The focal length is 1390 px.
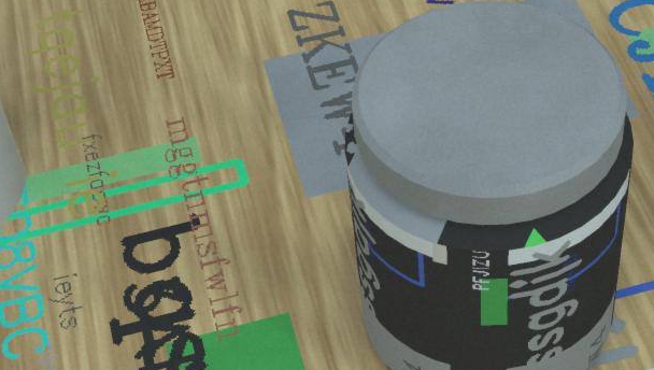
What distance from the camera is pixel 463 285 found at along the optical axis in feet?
1.248

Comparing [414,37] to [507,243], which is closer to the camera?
[507,243]

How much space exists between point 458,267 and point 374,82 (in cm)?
5.6

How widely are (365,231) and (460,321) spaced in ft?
0.122

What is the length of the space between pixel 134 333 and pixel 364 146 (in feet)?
0.424

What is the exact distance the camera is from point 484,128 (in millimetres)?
369

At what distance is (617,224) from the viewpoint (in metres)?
0.391

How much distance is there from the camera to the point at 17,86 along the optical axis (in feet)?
1.786

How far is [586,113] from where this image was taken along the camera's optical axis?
0.369 metres

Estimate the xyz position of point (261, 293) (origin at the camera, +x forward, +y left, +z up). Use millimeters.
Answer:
(469, 22, -36)

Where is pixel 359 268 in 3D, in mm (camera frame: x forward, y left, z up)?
(423, -10, -25)

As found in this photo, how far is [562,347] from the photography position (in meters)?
0.410

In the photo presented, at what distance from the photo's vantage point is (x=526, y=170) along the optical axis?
1.174 ft

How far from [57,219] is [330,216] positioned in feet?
0.319

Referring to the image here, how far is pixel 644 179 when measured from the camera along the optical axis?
48.7 centimetres
